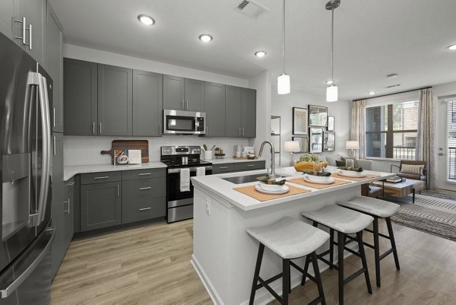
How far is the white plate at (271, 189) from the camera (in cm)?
147.7
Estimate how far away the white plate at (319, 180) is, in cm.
179.6
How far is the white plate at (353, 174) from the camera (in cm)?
210.9
